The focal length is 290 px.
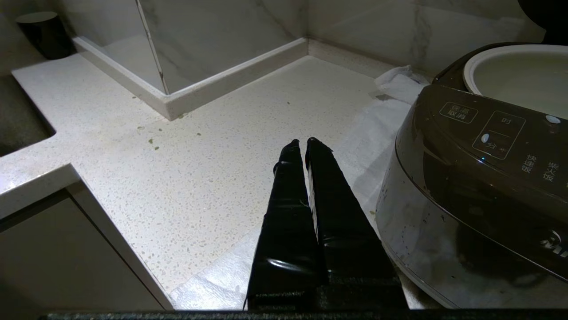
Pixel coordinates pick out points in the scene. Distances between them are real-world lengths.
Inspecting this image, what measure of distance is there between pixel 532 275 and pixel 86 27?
88.4cm

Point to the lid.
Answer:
(538, 11)

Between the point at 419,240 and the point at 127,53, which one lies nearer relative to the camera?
the point at 419,240

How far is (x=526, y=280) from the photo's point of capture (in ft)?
0.603

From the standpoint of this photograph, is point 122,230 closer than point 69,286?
Yes

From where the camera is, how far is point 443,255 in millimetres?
225

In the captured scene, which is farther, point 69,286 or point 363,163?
point 69,286

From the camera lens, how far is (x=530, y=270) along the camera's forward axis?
177 millimetres

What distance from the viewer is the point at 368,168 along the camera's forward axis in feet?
1.464

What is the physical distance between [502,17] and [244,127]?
47.4 cm

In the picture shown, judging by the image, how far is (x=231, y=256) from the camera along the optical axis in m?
0.345

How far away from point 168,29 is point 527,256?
1.786 feet

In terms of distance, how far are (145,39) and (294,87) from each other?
0.305 m

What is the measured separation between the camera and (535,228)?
0.161 metres

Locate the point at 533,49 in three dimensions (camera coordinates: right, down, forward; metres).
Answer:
(0.299, -0.138, 0.345)

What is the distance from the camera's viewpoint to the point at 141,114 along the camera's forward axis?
0.566 meters

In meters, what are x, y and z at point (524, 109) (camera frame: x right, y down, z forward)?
(0.165, -0.038, 0.198)

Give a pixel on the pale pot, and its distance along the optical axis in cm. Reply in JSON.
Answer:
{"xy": [518, 75], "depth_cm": 36.6}

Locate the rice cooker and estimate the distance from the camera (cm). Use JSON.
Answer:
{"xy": [479, 186], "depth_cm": 17.5}

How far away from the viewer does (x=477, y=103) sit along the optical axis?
0.208m
